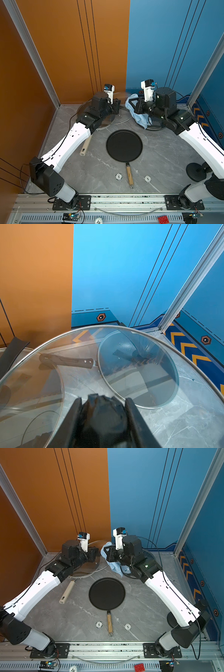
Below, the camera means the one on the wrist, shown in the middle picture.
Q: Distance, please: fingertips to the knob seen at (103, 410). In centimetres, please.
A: roughly 2.0 centimetres
